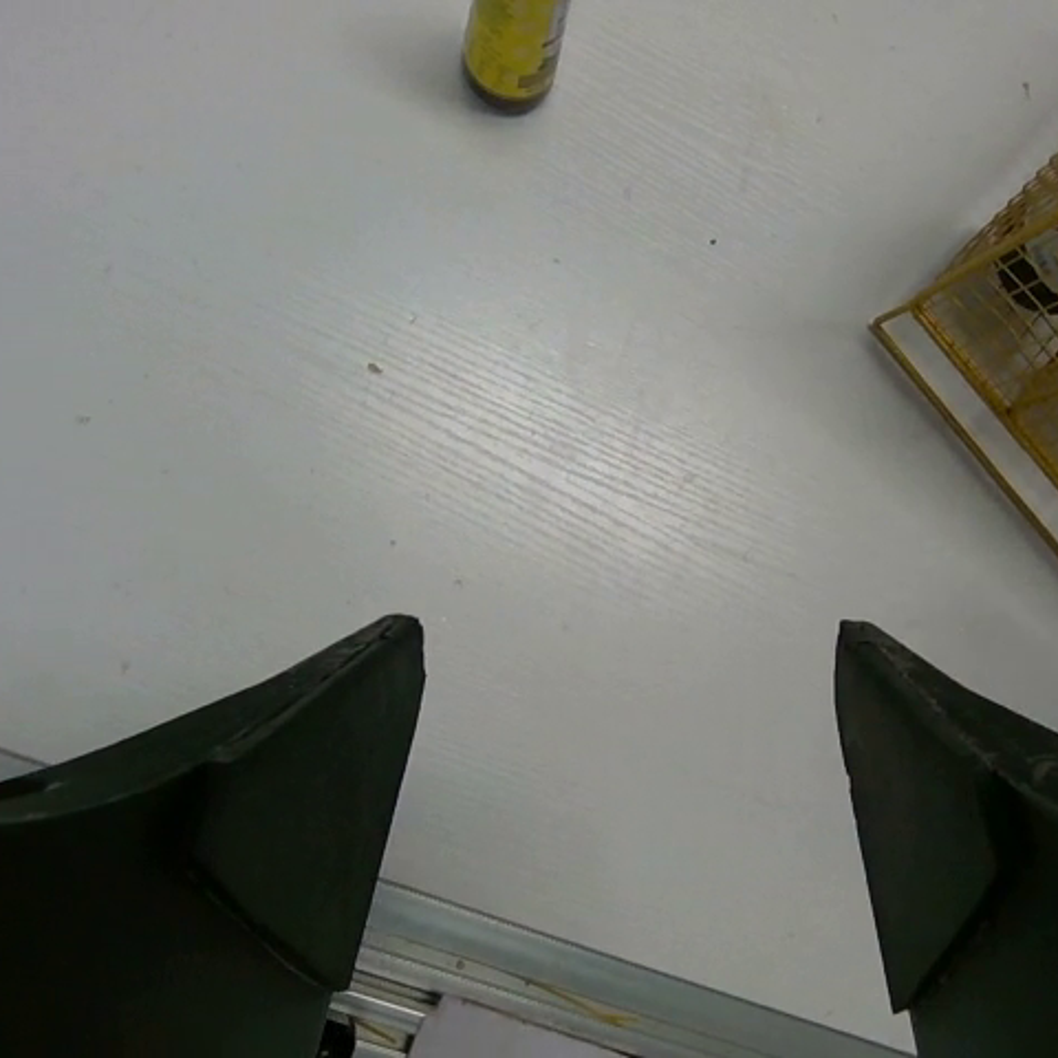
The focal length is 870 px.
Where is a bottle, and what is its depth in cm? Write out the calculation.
Pixel: (512, 34)
Edge pixels: (466, 43), (557, 60)
Span in pixels = √((557 - 466)² + (60 - 43)²) = 93 px
True span ≈ 4.0 cm
Distance from the camera = focal length · true span / span in pixels = 870 · 4.0 / 93 = 37.4 cm
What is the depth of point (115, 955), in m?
0.068
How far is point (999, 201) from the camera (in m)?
0.496
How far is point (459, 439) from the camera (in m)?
0.403
